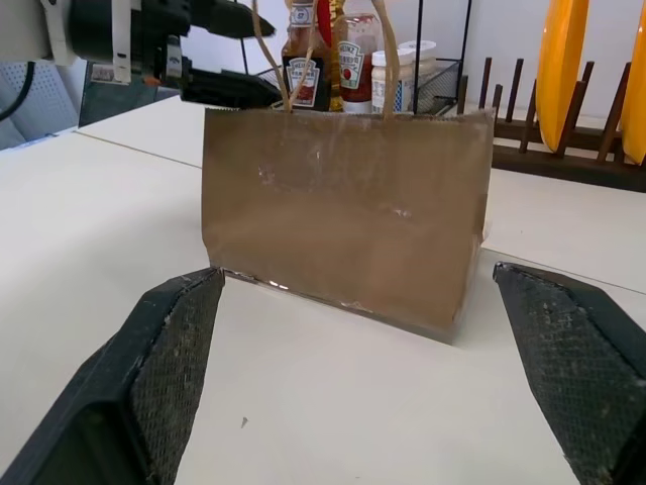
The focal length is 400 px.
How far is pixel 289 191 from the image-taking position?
27.5 centimetres

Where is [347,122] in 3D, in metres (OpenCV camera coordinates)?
(0.018, -0.073, 0.242)

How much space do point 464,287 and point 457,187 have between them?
0.06 meters

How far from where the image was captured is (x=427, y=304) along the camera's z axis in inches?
9.77

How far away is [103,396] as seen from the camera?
5.6cm

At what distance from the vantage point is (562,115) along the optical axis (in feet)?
1.25

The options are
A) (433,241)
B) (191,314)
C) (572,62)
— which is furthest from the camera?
(572,62)

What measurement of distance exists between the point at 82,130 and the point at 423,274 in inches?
27.44

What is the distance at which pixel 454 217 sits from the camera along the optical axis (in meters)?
0.23

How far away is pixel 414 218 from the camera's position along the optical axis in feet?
0.78

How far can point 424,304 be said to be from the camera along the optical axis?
24.9cm

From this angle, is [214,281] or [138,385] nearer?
[138,385]

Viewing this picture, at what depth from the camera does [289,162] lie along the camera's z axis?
10.60 inches

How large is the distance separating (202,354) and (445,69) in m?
0.65

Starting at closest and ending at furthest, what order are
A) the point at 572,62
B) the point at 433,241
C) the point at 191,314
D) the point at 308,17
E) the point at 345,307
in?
the point at 191,314, the point at 433,241, the point at 345,307, the point at 572,62, the point at 308,17

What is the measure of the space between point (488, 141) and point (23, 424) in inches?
12.27

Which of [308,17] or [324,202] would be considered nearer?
[324,202]

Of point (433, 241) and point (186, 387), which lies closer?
point (186, 387)

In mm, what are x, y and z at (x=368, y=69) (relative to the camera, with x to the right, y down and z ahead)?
(75, -259, 591)

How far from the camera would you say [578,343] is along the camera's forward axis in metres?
0.07

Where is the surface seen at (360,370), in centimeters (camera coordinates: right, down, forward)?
(2.6, 7.9, 24.4)

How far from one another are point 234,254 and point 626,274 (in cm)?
30.0

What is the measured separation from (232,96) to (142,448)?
26.7cm
